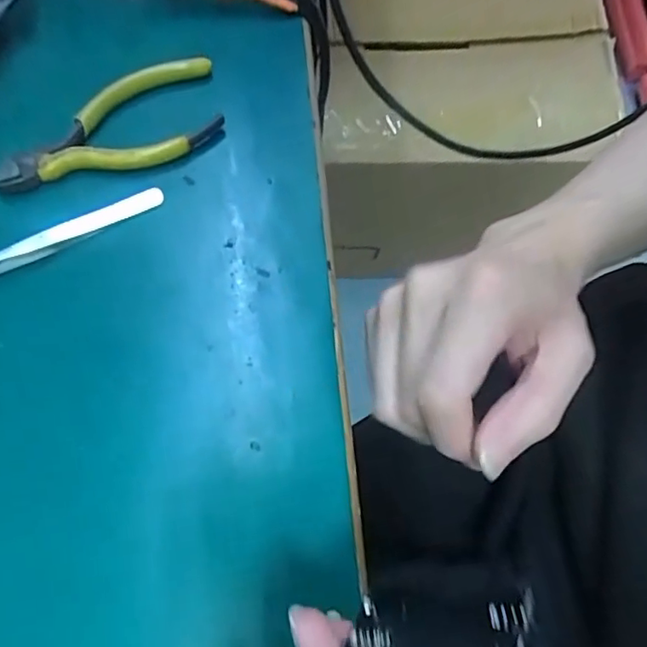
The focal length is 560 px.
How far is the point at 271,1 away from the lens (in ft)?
1.051

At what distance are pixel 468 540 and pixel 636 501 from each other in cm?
10.3

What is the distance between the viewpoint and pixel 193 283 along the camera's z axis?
260 millimetres

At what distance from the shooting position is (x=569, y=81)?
2.905 ft

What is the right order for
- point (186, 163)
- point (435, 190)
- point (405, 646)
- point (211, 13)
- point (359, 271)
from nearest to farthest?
point (405, 646)
point (186, 163)
point (211, 13)
point (435, 190)
point (359, 271)

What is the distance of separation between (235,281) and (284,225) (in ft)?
0.126

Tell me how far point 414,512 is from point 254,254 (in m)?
0.229

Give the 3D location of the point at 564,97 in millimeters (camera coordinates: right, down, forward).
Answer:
(327, -303, 874)

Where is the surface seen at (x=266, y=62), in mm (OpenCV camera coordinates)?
(-33, -134, 318)

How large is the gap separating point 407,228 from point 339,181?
0.144 meters

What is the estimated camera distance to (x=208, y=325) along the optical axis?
0.830 feet

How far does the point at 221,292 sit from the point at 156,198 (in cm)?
5.8

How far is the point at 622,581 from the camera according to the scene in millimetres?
301

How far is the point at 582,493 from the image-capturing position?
0.334 m

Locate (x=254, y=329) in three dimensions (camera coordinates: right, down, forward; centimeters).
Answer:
(-3.3, 0.4, 25.4)

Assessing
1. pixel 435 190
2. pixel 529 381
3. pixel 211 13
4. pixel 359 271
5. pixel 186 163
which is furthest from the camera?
pixel 359 271

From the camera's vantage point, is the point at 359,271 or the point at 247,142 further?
the point at 359,271

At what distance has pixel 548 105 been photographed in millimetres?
865

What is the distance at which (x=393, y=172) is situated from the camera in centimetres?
83.3

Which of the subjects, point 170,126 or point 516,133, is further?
point 516,133

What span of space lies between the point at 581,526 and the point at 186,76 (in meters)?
0.328

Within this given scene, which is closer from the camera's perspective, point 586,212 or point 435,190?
point 586,212

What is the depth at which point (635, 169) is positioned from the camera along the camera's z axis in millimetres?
329
